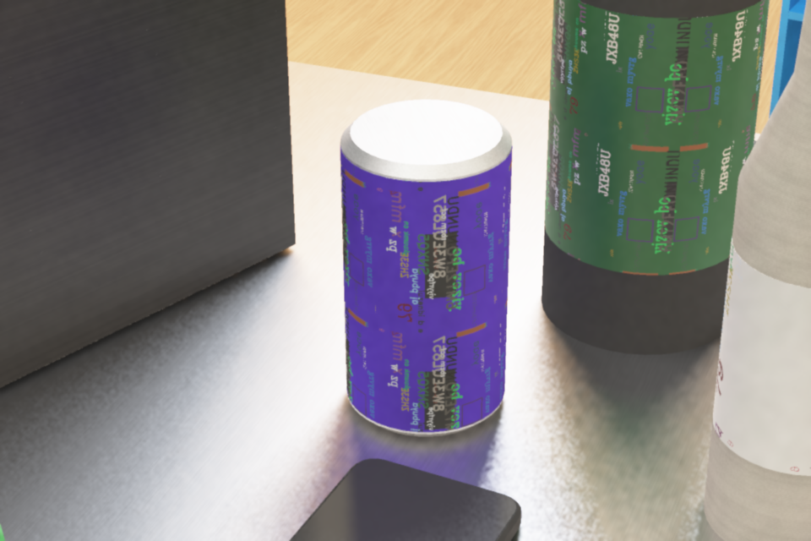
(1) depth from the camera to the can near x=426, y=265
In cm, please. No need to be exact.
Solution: 62
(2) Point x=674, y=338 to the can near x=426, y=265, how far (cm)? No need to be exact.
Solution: 15
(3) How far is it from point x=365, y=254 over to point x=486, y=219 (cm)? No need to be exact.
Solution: 5
